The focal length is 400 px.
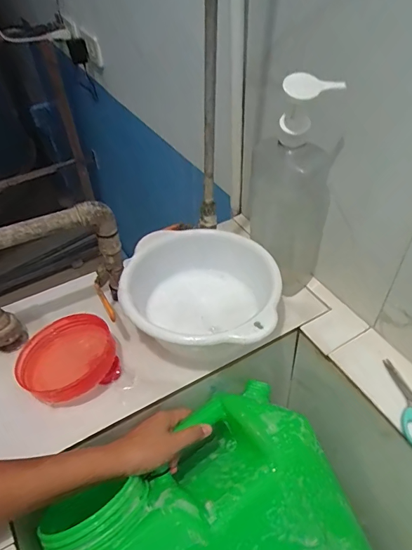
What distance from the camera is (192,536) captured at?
1.240ft

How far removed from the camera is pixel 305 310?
581 millimetres

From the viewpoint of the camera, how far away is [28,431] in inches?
18.23

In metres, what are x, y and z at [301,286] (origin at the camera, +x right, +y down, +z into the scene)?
(0.148, 0.021, 0.617)

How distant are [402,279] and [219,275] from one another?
9.84 inches

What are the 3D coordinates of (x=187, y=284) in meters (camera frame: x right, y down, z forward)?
(-0.026, 0.016, 0.593)

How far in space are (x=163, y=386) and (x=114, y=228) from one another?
213mm

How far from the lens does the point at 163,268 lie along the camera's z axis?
0.595m

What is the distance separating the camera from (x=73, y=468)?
389 millimetres

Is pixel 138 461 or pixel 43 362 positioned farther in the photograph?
pixel 43 362

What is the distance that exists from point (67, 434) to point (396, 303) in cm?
43.4

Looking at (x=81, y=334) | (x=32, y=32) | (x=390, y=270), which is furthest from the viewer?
(x=32, y=32)

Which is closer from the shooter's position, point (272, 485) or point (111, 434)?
point (272, 485)

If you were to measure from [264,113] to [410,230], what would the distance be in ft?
0.906

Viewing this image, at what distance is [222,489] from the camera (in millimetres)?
432

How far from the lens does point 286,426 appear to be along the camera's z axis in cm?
45.6

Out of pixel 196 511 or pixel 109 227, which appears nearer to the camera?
pixel 196 511

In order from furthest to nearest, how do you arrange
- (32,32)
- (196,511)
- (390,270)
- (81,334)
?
(32,32)
(81,334)
(390,270)
(196,511)

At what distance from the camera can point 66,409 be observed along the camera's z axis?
1.589ft

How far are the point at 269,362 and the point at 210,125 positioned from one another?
0.345 meters

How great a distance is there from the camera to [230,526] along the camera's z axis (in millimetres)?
395

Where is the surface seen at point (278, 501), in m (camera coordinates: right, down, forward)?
(0.081, 0.252, 0.417)

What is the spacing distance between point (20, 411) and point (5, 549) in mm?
152
